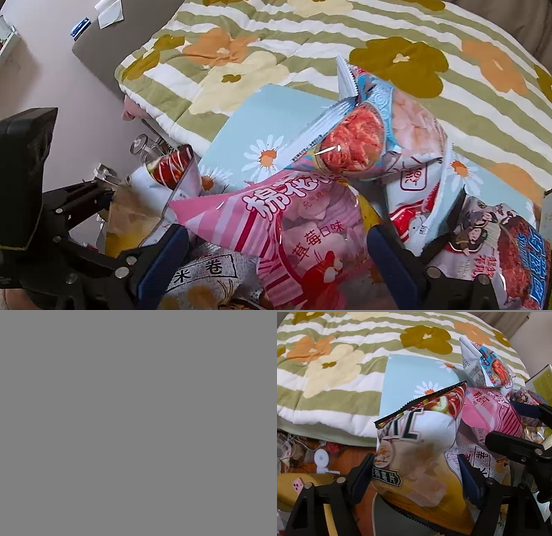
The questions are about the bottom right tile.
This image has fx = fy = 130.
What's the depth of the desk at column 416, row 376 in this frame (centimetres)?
Close to 20.1 centimetres.

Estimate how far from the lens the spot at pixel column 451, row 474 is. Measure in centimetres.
About 8.5 centimetres from the camera.

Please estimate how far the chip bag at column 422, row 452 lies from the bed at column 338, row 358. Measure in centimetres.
Roughly 48.8 centimetres.

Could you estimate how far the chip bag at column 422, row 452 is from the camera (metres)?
The chip bag at column 422, row 452 sits about 0.089 metres away.

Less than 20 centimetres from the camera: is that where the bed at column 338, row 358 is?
nope

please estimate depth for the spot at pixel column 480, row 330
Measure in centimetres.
Around 66.9 centimetres.

